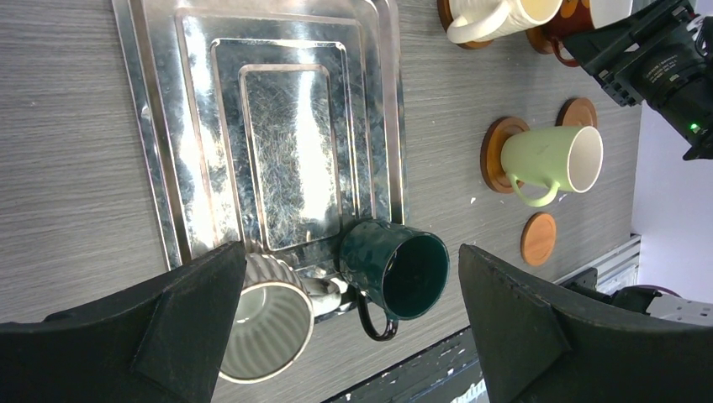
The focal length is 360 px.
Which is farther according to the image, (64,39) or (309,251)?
(309,251)

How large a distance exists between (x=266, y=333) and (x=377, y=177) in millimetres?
201

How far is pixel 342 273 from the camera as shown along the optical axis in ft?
1.300

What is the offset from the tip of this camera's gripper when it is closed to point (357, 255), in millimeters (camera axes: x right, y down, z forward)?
(4, 35, 220)

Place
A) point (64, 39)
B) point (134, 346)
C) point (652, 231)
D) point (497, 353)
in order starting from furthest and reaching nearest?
point (652, 231) > point (64, 39) > point (497, 353) > point (134, 346)

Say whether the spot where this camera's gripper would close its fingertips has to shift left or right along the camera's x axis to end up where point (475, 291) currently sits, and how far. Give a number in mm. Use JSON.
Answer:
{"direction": "right", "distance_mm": 44}

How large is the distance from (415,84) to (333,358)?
1.098 feet

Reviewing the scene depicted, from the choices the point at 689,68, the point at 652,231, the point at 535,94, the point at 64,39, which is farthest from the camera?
the point at 652,231

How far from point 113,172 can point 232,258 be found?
0.210m

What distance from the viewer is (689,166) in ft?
2.340

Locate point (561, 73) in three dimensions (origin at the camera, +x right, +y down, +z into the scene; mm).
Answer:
(325, -207, 572)

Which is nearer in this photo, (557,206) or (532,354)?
(532,354)

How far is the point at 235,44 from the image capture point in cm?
31.2

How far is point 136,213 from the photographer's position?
294 millimetres

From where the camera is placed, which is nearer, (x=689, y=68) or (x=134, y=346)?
(x=134, y=346)

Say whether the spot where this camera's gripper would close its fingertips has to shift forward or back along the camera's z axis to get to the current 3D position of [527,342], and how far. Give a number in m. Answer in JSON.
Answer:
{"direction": "back", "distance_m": 0.061}

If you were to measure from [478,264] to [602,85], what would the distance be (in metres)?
0.427

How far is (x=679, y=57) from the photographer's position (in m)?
0.366

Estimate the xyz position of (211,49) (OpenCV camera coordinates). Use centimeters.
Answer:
(-12.1, -13.0, 30.3)

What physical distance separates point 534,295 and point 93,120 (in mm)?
312

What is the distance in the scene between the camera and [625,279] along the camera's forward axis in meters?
0.828

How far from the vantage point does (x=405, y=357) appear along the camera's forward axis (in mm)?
484

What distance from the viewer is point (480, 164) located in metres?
0.504

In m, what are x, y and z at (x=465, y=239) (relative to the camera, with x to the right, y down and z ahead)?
(0.154, 0.050, 0.511)

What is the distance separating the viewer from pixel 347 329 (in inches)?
16.77

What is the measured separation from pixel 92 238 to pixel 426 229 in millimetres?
351

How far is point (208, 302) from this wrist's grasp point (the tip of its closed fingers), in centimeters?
5.9
